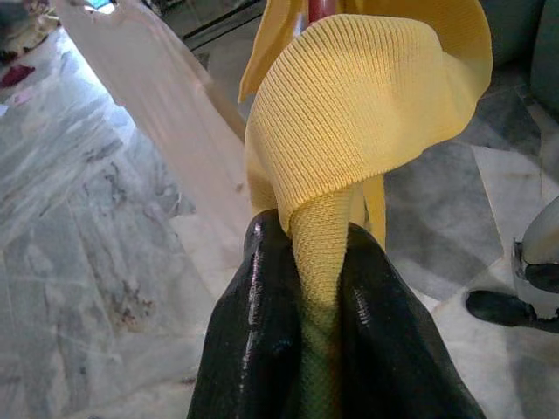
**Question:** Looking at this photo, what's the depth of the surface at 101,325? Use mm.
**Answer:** I'd say 1008 mm.

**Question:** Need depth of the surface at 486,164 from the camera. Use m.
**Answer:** 0.918 m, roughly.

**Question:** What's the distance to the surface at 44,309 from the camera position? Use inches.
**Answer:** It's 43.0 in away.

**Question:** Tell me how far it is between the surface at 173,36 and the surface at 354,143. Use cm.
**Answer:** Close to 49.1 cm.

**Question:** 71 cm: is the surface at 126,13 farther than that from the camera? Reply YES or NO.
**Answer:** NO.

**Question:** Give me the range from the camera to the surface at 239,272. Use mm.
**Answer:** Depth: 66 mm.

